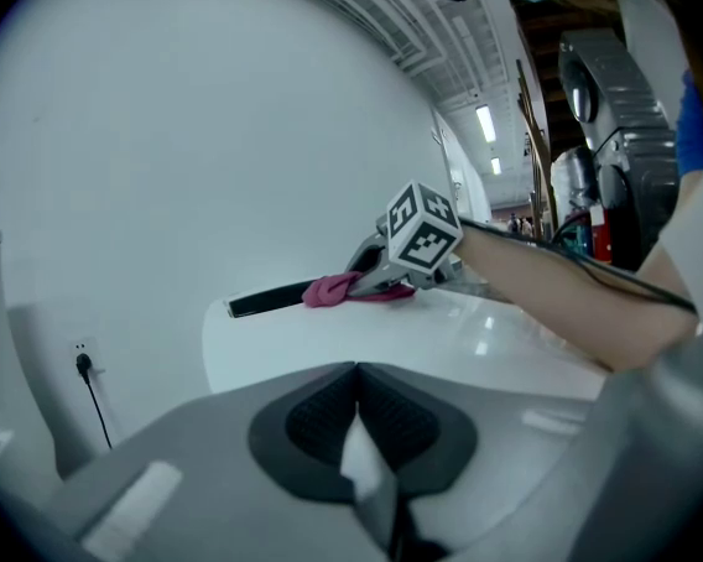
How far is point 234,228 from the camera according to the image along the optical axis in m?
0.453

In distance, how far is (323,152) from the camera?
65.5 cm

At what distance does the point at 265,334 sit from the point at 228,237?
0.378 meters

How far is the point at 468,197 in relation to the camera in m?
2.506

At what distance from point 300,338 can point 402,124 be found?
166.8 cm

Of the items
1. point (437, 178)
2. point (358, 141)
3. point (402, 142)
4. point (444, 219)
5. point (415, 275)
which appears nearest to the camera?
point (444, 219)

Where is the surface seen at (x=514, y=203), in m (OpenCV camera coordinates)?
(4.434, -2.034, 3.864)

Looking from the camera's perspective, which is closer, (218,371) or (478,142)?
(218,371)

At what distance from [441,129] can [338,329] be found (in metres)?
2.960

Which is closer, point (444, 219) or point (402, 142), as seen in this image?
point (444, 219)

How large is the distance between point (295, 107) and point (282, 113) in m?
0.082

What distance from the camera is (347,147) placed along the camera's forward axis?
746mm

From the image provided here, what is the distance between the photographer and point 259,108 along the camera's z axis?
1.503 feet

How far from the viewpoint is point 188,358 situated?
0.367m

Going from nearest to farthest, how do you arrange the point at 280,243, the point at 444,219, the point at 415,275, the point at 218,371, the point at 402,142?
1. the point at 218,371
2. the point at 444,219
3. the point at 415,275
4. the point at 280,243
5. the point at 402,142

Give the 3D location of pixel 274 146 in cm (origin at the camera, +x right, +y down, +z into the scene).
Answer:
(-26.3, -45.1, 51.4)

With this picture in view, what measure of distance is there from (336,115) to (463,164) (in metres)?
2.920

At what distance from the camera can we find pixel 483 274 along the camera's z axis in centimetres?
19.1

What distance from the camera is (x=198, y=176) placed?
37.2 cm

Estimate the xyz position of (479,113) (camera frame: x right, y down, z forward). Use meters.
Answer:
(2.096, -2.681, 1.985)

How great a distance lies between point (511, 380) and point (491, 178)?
5650mm

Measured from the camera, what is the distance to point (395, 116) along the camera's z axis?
1.088 m

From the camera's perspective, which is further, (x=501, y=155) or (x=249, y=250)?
(x=501, y=155)
